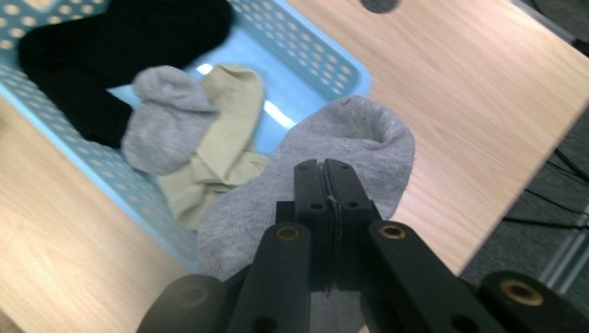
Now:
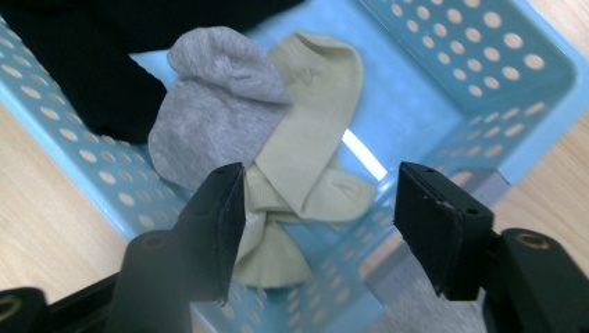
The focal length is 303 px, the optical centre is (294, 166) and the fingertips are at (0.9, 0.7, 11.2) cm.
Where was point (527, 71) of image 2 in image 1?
[347, 76]
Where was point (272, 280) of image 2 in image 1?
[206, 227]
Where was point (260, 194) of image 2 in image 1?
[199, 172]
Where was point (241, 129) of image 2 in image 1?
[184, 130]
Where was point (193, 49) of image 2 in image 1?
[148, 81]
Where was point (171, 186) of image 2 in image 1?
[139, 173]
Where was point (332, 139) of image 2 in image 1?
[246, 132]
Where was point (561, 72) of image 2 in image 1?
[356, 75]
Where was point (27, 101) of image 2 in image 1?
[44, 121]
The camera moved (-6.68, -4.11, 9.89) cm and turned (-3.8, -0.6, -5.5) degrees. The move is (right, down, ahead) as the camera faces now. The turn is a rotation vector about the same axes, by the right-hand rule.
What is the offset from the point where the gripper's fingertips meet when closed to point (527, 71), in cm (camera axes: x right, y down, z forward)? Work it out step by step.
Same point in image 1: (347, 76)
Lens distortion: small
Without the rotation = (347, 76) rotated by (3.8, 0.6, 5.5) degrees = (361, 59)
Parallax in x = 361 - 527 = -166 px
Pixels from centre = 361 - 294 = 67 px
Depth = (focal length * move right - pixels from centre * move ahead) / parallax = (303 * (-6.68) - 67 * 9.89) / (-166) = (-2024.04 - 662.63) / (-166) = -2686.67 / (-166) = 16.2 cm
Right of the camera = (x - centre x) * depth / focal length = (527 - 294) * 16.2 / 303 = 12.5 cm
Down from the camera = (y - centre y) * depth / focal length = (71 - 166) * 16.2 / 303 = -5.1 cm
From the fingertips = (right, down, depth) - fingertips = (12.5, -5.1, 16.2) - (0.9, 0.7, 11.2) = (11.6, -5.8, 5.0) cm
Between the fingers? no
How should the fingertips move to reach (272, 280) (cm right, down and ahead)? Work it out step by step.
Same point in image 1: (206, 227)
Lens distortion: small
Without the rotation = (206, 227) rotated by (3.8, 0.6, 5.5) degrees = (206, 198)
Parallax in y = 198 - 280 = -82 px
Pixels from centre = 198 - 166 = 32 px
Depth = (focal length * move down - pixels from centre * move ahead) / parallax = (303 * (-4.11) - 32 * 9.89) / (-82) = (-1245.33 - 316.48) / (-82) = -1561.81 / (-82) = 19.0 cm
Right of the camera = (x - centre x) * depth / focal length = (272 - 294) * 19.0 / 303 = -1.4 cm
Down from the camera = (y - centre y) * depth / focal length = (280 - 166) * 19.0 / 303 = 7.1 cm
From the fingertips = (right, down, depth) - fingertips = (-1.4, 7.1, 19.0) - (0.9, 0.7, 11.2) = (-2.3, 6.4, 7.8) cm
Between the fingers? no
